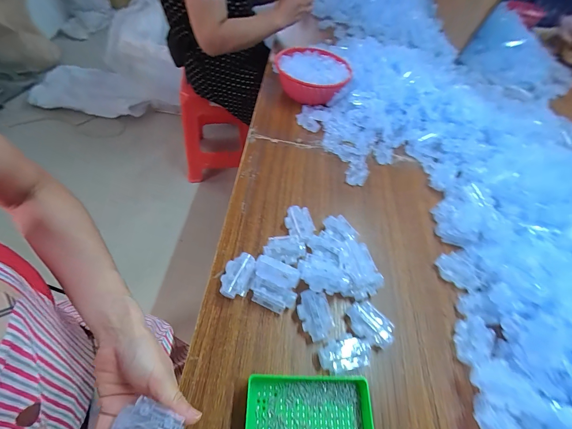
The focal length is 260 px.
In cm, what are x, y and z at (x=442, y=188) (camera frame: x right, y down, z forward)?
(33.3, -5.5, 55.6)

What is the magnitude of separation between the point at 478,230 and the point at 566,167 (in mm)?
264

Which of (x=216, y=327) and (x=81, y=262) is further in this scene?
(x=216, y=327)

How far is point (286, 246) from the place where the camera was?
1.436 feet

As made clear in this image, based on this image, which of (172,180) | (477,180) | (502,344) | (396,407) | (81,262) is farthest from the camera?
(172,180)

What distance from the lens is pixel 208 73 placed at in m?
0.901

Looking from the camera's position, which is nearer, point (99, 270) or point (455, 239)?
point (99, 270)

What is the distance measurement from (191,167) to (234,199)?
36.05 inches

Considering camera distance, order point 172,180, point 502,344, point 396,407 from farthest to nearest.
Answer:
point 172,180 → point 502,344 → point 396,407

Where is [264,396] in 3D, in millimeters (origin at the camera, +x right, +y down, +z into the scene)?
(-27, 228, 329)

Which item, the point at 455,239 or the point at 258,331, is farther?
the point at 455,239

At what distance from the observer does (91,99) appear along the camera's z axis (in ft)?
4.831

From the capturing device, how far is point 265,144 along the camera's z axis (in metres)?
0.606

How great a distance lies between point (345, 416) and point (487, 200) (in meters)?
0.468

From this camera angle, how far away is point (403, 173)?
1.957 ft

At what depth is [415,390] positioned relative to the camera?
1.178 feet

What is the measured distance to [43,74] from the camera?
4.859ft

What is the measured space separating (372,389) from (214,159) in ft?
3.782

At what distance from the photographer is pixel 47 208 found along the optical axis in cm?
30.6

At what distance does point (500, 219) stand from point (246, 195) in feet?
1.550

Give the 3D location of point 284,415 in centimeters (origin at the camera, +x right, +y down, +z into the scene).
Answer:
(-0.2, 24.5, 31.9)

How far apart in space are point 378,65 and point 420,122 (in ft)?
0.620

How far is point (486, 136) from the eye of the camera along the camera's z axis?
2.056 feet
